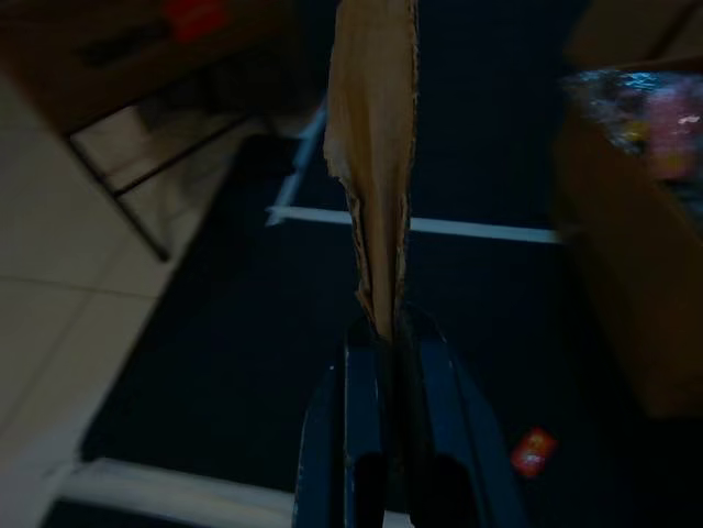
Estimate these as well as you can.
what depth is the cardboard strip @ (374, 144) at
Report lengths in m.

0.096 m

Can u tell how long the small red scrap @ (533, 449) is
Report lengths in m.

0.078 m

